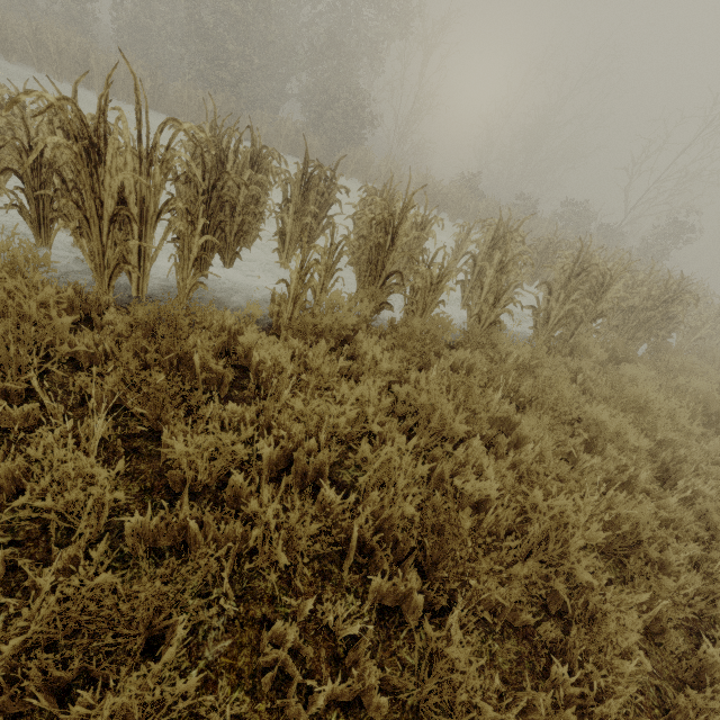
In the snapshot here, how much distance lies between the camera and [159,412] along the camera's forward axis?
8.34ft

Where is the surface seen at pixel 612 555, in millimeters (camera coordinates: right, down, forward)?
(2128, 1645, 3033)

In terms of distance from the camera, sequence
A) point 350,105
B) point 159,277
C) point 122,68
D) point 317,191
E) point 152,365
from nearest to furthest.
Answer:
point 152,365
point 159,277
point 317,191
point 122,68
point 350,105

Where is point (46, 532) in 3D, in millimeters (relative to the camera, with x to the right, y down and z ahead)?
(-1658, 914, 1905)

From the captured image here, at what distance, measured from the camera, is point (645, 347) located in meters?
10.2

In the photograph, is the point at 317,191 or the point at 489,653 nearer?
the point at 489,653

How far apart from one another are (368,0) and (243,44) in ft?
25.2

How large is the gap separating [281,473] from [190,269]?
8.36 ft

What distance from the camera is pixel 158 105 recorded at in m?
18.5

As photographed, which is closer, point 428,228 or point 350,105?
point 428,228

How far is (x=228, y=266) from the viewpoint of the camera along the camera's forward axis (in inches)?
209

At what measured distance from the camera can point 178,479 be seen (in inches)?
89.0

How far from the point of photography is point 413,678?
169cm

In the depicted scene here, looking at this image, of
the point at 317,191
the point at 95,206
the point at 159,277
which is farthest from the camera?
the point at 317,191

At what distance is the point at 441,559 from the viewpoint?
225 centimetres

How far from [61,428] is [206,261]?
3.04 m

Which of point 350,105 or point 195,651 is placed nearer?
point 195,651

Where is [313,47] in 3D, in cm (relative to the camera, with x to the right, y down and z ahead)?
(-285, -1902, 2194)

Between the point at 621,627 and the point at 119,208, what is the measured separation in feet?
15.8

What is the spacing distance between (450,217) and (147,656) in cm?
2101

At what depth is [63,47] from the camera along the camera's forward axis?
1555 cm

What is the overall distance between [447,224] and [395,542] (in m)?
19.1

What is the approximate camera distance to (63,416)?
249 centimetres
